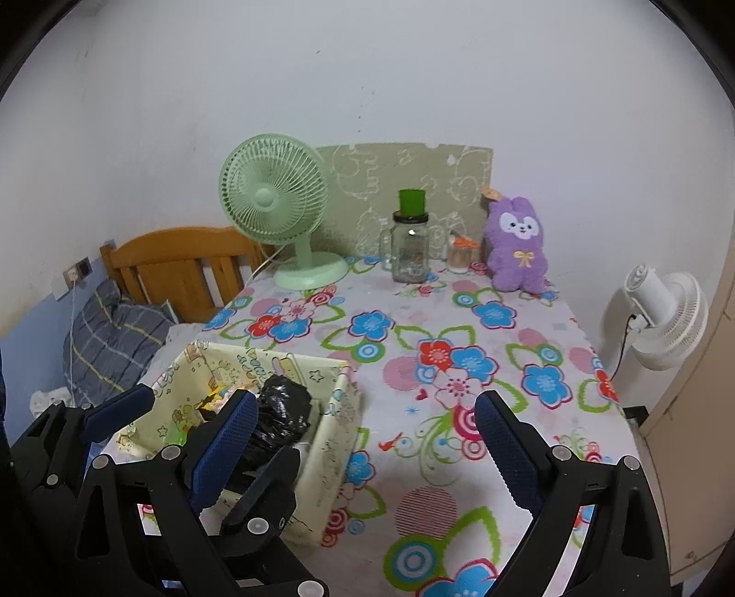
**Question:** pixel (416,303) vs pixel (318,556), which is further away
**Answer:** Pixel (416,303).

**Question:** From the camera, how far is pixel (511,338)?
**Answer:** About 40.8 cm.

**Question:** Say which is more distant from the camera: pixel (432,456) or pixel (310,213).
**Answer:** Pixel (310,213).

**Question:** Looking at this photo, what's the depth of pixel (142,385)?
**Answer:** About 13.0 cm.

**Question:** Quick sanity check: pixel (528,328) more than 20 cm out from the camera? Return a boolean.
**Answer:** True

